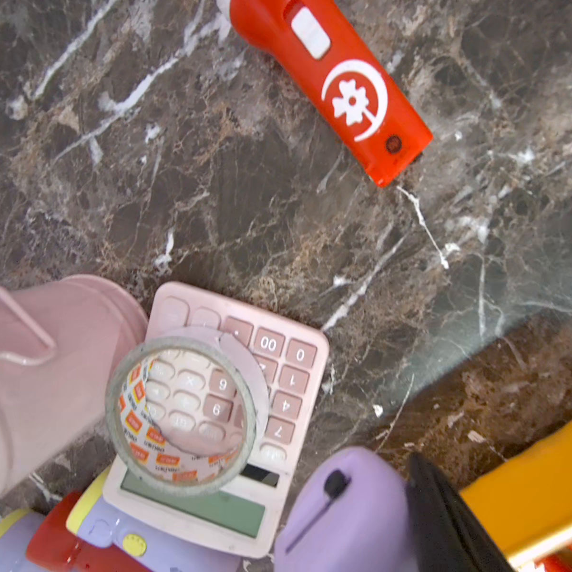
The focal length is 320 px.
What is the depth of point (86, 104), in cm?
19.9
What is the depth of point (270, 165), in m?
0.20
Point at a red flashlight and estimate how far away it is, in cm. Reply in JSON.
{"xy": [301, 30], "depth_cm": 16.2}
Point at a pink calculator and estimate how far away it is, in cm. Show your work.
Pixel: (187, 402)
Endpoints: (177, 536), (247, 304)
Span in the image = √((247 − 177)² + (536 − 304)²) = 242 px
Real span ≈ 14.7 cm
Depth = focal length × real span / span in the image = 320 × 14.7 / 242 = 19.4 cm
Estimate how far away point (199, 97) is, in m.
0.19
